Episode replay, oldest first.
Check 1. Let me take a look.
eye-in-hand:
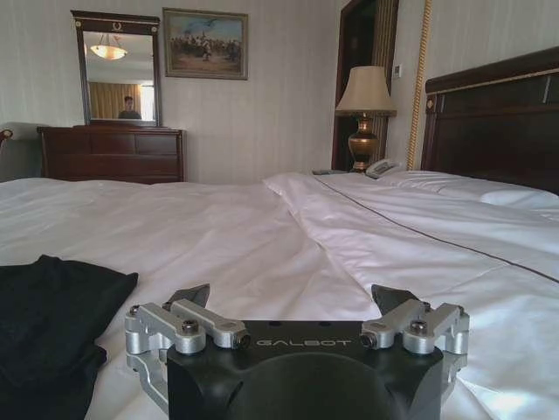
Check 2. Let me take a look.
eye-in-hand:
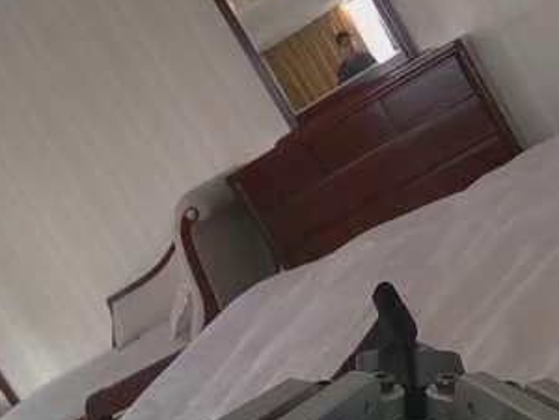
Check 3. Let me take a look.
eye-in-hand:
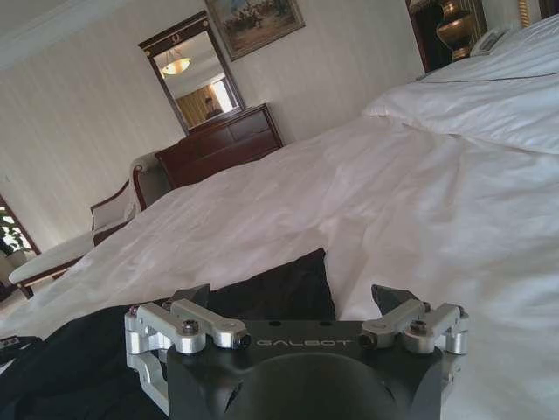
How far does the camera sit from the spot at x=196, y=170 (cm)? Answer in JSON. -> {"estimate_cm": 331}
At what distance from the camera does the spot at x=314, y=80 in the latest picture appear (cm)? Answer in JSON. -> {"estimate_cm": 347}
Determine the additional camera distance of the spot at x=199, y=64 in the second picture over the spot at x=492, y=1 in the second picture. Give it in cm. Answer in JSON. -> {"estimate_cm": 49}
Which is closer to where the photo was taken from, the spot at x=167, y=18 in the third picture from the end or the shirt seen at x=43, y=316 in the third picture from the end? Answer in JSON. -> {"estimate": "shirt seen at x=43, y=316 in the third picture from the end"}
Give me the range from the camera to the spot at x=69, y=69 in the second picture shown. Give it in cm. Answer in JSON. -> {"estimate_cm": 386}
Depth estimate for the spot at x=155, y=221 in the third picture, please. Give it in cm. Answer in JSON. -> {"estimate_cm": 128}
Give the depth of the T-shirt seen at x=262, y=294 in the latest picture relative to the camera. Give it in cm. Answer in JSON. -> {"estimate_cm": 42}
